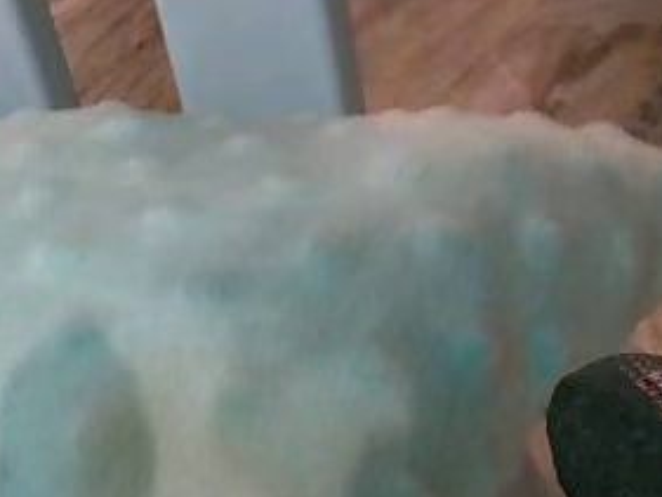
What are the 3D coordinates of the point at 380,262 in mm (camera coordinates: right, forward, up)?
(8, 167, -3)

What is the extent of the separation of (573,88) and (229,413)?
31.02 inches

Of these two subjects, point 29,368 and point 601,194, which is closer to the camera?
point 29,368

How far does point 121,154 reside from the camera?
22.2cm

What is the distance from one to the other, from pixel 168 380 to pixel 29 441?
2.3cm

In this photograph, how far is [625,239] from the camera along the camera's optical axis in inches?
8.05

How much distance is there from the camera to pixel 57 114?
253 millimetres

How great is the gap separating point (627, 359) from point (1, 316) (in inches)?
4.32

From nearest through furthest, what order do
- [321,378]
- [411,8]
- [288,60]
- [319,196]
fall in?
[321,378] → [319,196] → [288,60] → [411,8]

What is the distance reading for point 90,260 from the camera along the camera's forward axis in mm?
175

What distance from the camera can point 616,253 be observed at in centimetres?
20.1

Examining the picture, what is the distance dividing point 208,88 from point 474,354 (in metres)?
0.113

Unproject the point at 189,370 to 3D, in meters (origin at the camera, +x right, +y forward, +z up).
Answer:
(-0.022, 0.148, -0.019)

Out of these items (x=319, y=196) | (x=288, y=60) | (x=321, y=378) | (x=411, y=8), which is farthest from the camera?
(x=411, y=8)

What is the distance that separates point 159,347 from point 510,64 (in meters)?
0.807

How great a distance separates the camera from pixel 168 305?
157 mm

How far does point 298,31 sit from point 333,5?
0.010 metres

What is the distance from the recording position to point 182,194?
192 mm

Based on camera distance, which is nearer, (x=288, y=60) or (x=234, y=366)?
(x=234, y=366)

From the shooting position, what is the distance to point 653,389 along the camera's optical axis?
0.094 metres

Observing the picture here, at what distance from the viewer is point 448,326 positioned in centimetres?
16.3

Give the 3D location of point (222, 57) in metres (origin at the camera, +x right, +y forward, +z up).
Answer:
(-0.027, 0.239, 0.047)
